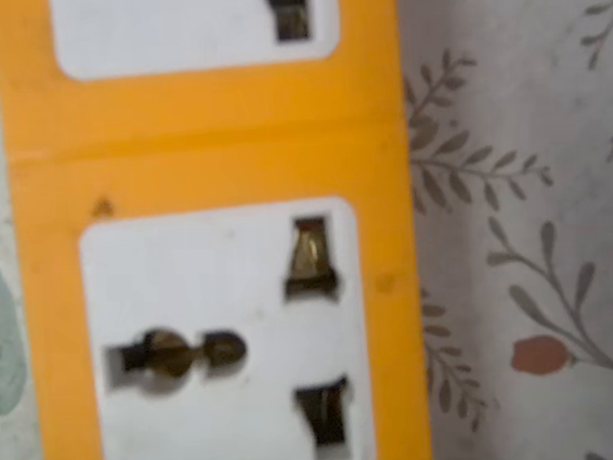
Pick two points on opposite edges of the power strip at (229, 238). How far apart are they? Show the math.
Actual size ≈ 5.1 cm
Endpoints: (20, 255), (411, 224)
Size in pixels = √((411 − 20)² + (255 − 224)²) = 392 px
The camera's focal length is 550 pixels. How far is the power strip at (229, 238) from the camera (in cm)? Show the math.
Distance from the camera = focal length × actual size ÷ size in pixels = 550 × 5.1 ÷ 392 = 7.2 cm
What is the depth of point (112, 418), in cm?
7.2
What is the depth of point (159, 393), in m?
0.07
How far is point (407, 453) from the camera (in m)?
0.07
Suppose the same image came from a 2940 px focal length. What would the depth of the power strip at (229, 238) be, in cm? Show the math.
Distance from the camera = focal length × actual size ÷ size in pixels = 2940 × 5.1 ÷ 392 = 38.2 cm
